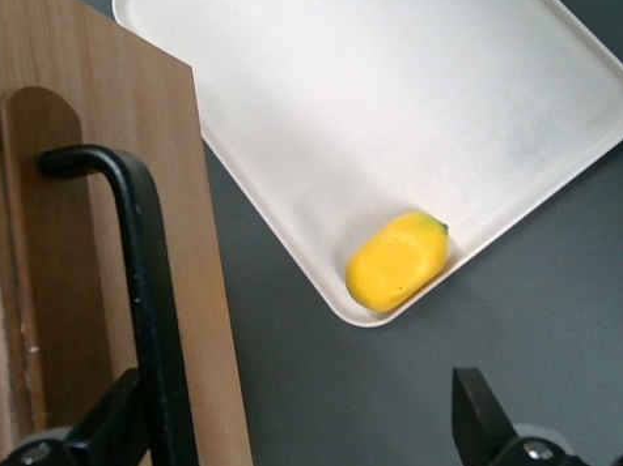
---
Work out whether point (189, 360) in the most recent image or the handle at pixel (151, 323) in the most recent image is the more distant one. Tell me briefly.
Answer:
Point (189, 360) in the most recent image is further.
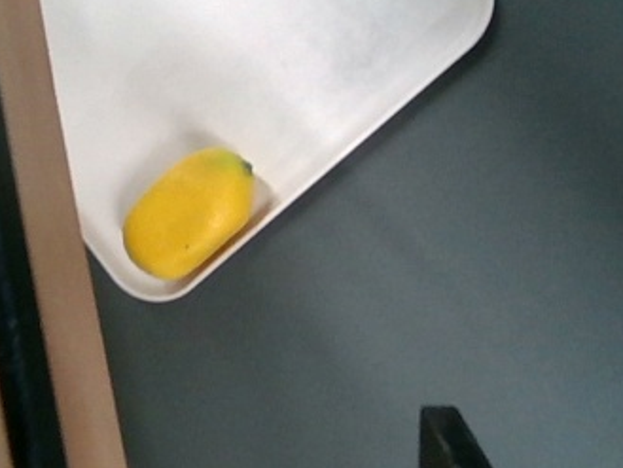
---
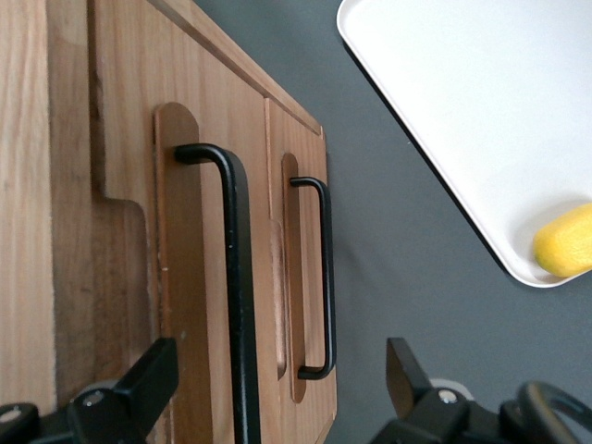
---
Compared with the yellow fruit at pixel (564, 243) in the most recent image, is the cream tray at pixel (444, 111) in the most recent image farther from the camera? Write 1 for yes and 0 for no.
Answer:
1
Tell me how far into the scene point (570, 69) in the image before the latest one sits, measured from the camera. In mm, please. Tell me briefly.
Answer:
I'd say 378 mm.
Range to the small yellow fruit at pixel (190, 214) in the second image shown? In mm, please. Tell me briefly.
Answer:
It's roughly 375 mm from the lens.
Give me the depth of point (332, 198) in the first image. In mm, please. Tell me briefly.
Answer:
Around 397 mm.
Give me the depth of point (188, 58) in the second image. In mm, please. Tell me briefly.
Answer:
409 mm from the camera.
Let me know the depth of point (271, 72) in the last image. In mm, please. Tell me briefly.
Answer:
Estimated at 448 mm.
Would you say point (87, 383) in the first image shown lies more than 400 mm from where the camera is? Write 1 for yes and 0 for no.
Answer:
0
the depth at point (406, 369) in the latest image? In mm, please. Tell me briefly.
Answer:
That's 112 mm.
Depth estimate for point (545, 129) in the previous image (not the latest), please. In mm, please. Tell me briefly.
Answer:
Depth: 384 mm.
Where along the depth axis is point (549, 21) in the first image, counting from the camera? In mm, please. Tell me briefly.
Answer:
342 mm or so.
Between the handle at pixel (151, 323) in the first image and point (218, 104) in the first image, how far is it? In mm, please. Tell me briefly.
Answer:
Close to 323 mm.
